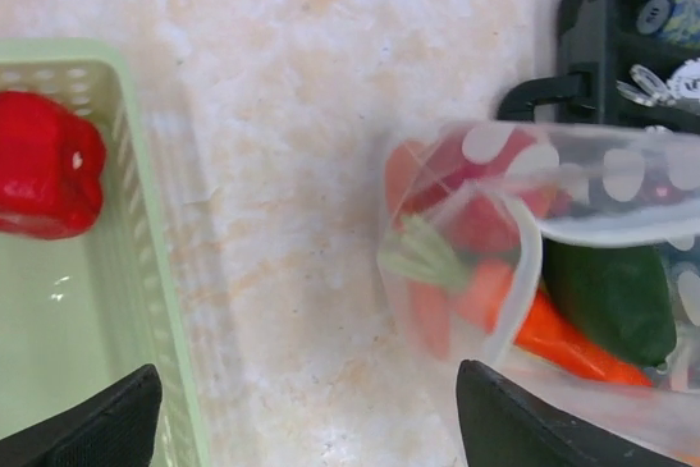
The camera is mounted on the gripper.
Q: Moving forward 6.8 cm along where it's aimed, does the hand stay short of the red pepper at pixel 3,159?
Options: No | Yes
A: Yes
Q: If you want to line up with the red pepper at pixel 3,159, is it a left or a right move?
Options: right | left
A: left
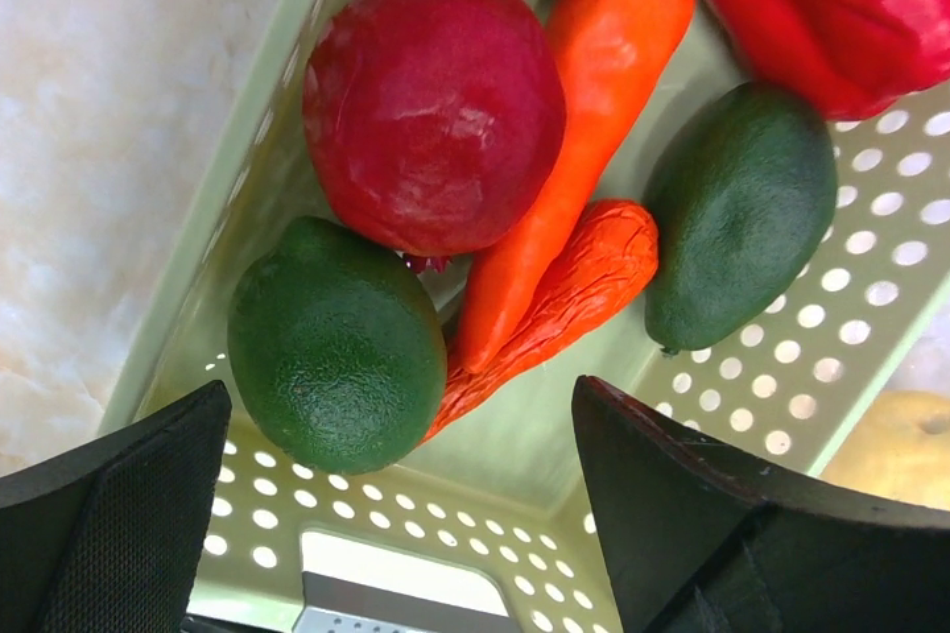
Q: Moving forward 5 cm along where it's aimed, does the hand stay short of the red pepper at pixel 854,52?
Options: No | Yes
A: Yes
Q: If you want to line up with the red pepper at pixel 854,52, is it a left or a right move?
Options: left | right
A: right
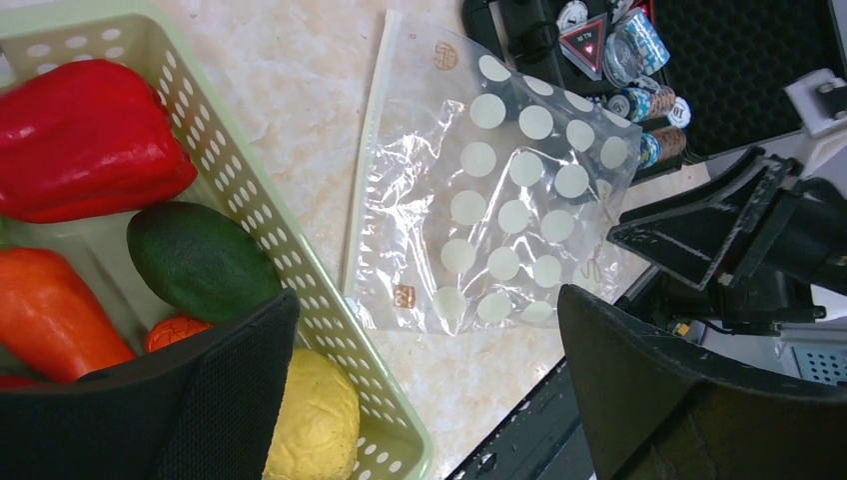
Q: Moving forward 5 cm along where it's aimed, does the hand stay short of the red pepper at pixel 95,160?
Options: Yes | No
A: Yes
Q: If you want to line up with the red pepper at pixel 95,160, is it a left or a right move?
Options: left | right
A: left
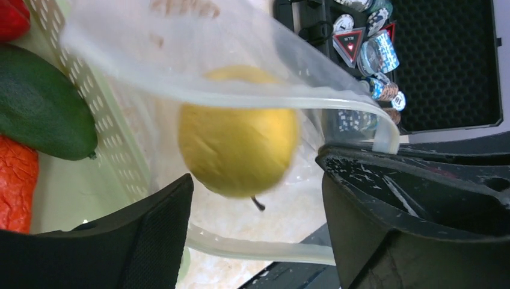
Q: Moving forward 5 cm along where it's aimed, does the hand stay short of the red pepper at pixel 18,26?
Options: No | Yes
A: Yes
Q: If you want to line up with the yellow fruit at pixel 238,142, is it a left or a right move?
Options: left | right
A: left
